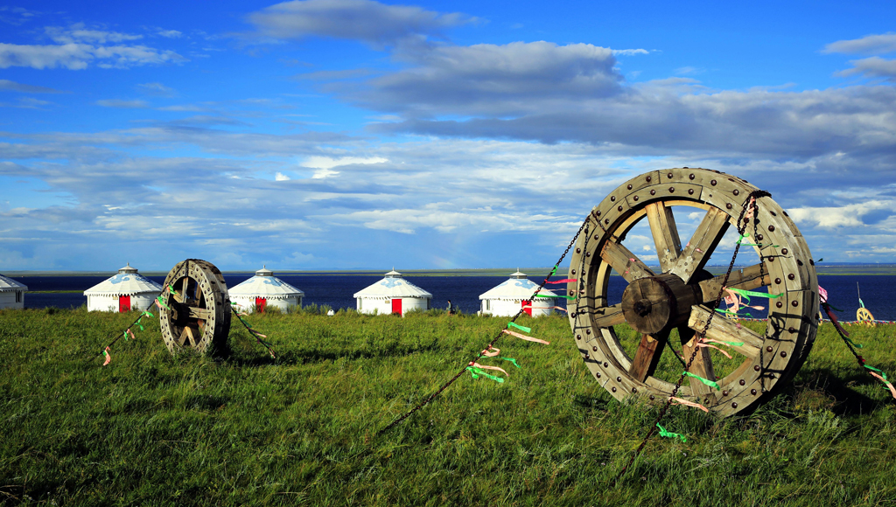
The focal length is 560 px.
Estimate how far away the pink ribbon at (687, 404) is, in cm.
536.3
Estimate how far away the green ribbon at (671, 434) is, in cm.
498.8
